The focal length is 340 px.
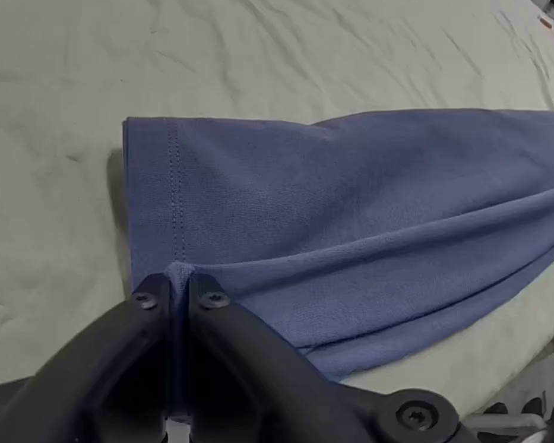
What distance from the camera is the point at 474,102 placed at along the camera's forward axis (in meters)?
0.289

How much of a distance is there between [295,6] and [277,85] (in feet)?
0.384

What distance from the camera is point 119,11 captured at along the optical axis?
7.06 inches

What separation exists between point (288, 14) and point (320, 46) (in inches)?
1.74

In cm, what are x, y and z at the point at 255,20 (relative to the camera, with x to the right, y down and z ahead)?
(-1.0, -15.2, 22.6)

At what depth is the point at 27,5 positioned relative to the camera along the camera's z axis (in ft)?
0.498

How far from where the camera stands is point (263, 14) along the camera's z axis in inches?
9.22

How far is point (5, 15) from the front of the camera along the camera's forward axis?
0.141 m

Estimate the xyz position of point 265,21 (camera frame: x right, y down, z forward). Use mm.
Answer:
(-2, -153, 231)

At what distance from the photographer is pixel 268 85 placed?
19.9 cm

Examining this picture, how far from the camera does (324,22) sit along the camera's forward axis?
0.260 metres

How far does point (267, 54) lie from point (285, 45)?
2.3 centimetres

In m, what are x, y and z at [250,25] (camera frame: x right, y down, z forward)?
(-0.014, -0.144, 0.221)

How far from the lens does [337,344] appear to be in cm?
18.0

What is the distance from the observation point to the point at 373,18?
0.297 m
